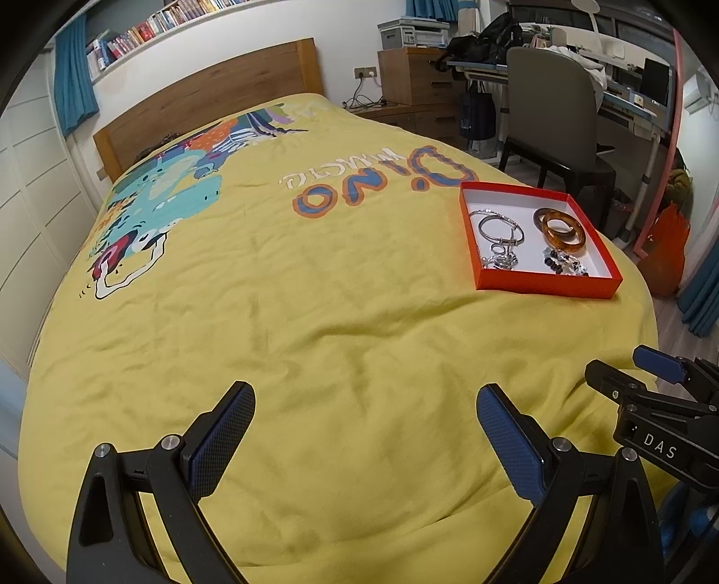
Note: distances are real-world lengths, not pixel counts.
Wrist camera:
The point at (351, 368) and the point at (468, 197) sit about 0.332 meters from each other.
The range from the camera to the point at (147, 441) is 0.208 meters.
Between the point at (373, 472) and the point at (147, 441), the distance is 0.251 meters.
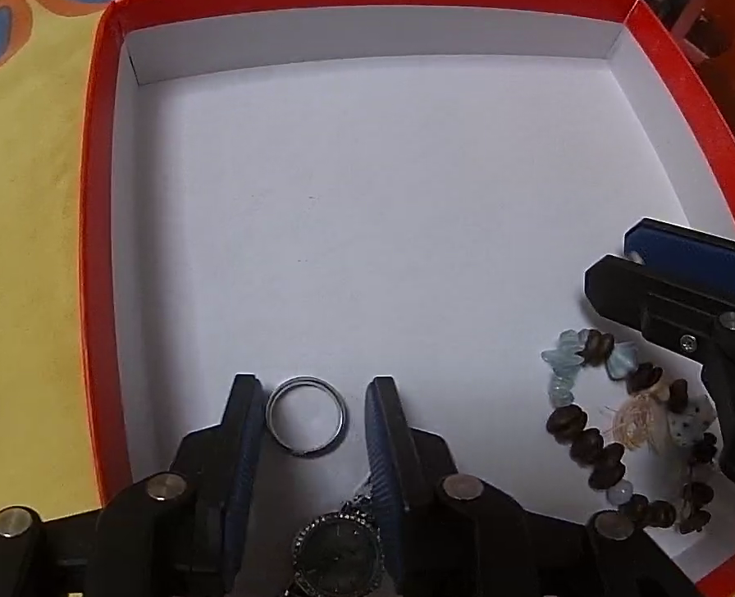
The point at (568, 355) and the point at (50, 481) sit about 0.148 meters from each other.
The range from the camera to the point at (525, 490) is 0.130 meters.
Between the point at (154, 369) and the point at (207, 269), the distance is 0.032 meters.
